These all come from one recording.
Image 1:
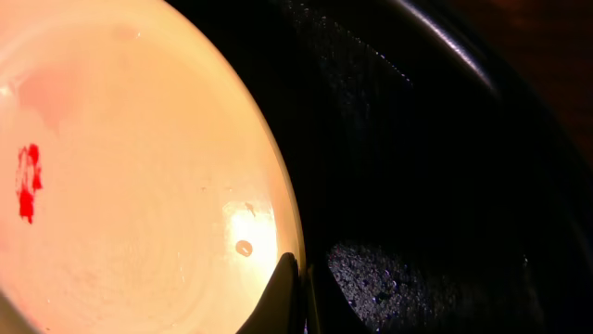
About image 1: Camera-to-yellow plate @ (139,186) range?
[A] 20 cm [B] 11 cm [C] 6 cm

B

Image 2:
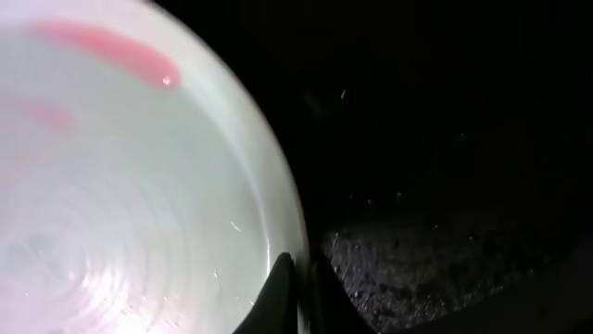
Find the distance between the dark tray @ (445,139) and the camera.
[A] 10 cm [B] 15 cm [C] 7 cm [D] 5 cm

A

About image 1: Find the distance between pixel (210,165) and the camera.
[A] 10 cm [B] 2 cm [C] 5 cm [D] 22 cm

A

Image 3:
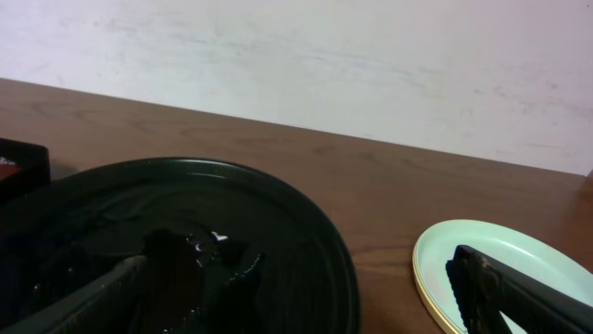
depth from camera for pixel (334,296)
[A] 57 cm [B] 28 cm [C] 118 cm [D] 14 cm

B

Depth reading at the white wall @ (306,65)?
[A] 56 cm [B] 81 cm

A

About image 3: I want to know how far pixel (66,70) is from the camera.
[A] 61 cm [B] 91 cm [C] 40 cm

A

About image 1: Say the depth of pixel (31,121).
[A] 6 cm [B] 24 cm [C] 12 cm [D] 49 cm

C

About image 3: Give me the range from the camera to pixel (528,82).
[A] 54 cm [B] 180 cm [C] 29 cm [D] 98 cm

A

